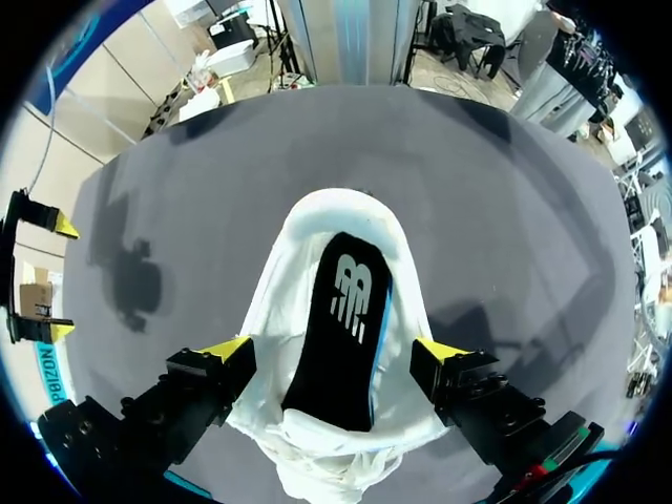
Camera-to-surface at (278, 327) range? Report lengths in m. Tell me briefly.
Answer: The camera depth at the surface at (278, 327) is 0.117 m.
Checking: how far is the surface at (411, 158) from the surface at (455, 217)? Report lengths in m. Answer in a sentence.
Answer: The distance of the surface at (411, 158) from the surface at (455, 217) is about 0.081 m.
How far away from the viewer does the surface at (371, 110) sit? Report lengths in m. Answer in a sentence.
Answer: By my estimate, the surface at (371, 110) is 0.234 m from the camera.
